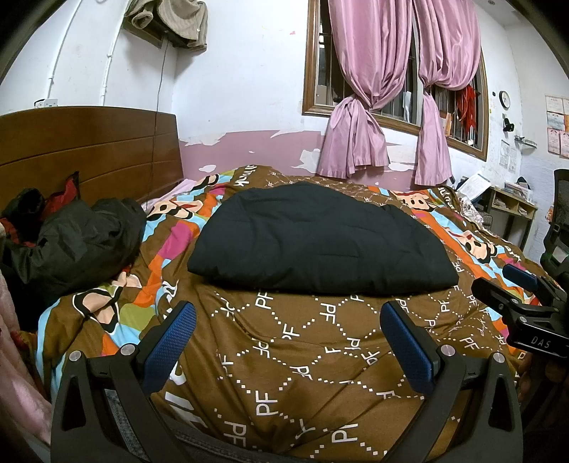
Q: For this image, determine the depth of the black garment located at <320, 238>. In cm, please. No need to be exact.
A: 34 centimetres
Q: For this image, determine the depth of point <158, 156>. In cm, please. No need to be exact.
A: 100 centimetres
Q: For this image, determine the depth of point <214, 382>. In cm, please. No need to be exact.
A: 22 centimetres
